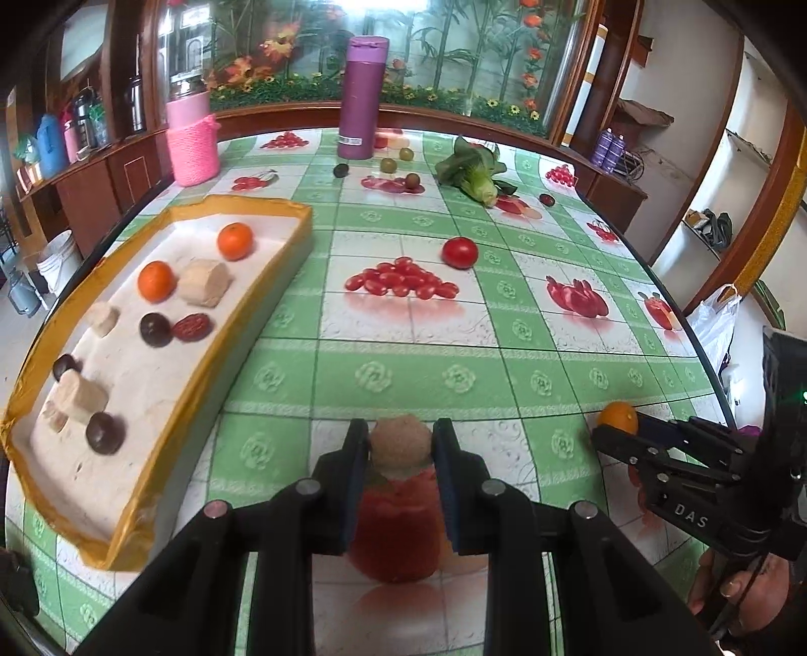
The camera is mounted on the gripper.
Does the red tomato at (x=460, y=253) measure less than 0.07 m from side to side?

yes

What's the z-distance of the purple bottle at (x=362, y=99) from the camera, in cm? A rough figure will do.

36 cm

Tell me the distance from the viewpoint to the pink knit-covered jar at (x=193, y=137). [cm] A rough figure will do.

28 cm

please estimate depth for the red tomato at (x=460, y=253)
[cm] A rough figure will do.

27 cm

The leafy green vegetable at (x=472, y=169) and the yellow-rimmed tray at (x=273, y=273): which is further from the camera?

the leafy green vegetable

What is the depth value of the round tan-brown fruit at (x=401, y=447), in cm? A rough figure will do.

11 cm

